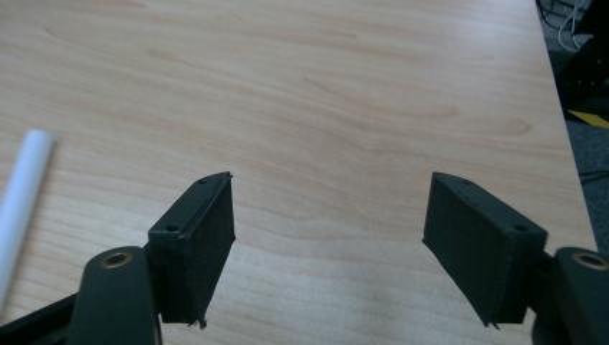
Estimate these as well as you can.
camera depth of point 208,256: 3 inches
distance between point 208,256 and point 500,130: 7 inches
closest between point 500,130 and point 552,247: point 552,247
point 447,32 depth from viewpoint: 9 inches
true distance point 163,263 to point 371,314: 4 inches
